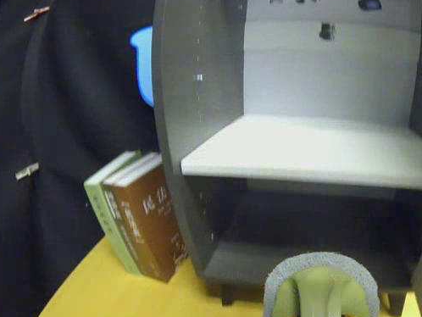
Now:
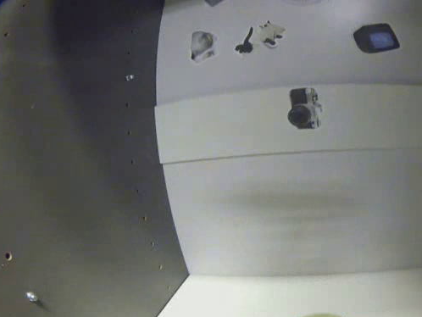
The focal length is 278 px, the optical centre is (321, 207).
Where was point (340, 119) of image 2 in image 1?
[346, 39]
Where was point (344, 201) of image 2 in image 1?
[342, 79]
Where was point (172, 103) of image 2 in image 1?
[255, 22]
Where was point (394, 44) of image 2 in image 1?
[379, 7]
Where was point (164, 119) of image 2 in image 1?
[249, 29]
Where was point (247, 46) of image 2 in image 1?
[301, 0]
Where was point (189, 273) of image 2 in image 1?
[244, 113]
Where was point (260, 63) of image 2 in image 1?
[307, 9]
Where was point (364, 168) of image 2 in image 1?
[354, 64]
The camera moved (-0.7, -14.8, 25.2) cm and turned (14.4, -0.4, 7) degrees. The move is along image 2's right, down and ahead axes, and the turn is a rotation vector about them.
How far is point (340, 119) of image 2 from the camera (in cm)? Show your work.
Same point in image 1: (346, 39)
Lens distortion: too large to triangulate
Estimated depth ≈ 25.2 cm
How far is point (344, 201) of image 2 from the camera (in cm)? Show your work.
Same point in image 1: (342, 79)
Lens distortion: too large to triangulate
Estimated depth ≈ 27.9 cm
